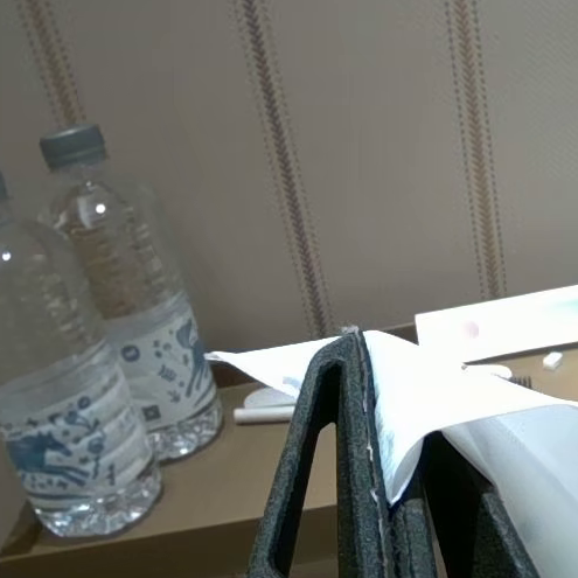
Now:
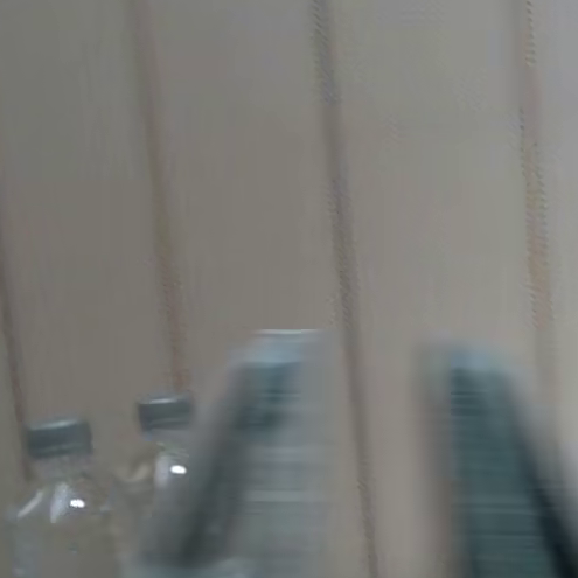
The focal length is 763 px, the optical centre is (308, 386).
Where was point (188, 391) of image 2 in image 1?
[88, 123]
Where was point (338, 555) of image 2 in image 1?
[270, 279]
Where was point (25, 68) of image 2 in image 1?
out of view
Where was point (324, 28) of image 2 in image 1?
out of view
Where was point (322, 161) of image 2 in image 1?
out of view
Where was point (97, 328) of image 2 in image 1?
out of view
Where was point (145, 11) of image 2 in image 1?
out of view
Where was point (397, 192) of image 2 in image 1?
out of view
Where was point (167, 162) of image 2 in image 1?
out of view
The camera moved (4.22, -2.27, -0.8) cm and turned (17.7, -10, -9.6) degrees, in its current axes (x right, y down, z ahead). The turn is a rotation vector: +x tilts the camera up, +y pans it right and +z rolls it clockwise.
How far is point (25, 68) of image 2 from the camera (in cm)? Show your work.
In image 1: out of view, so can't triangulate
Depth by eye ~ 49.1 cm
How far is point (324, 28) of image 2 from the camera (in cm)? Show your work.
In image 1: out of view, so can't triangulate
Depth by eye ~ 45.5 cm
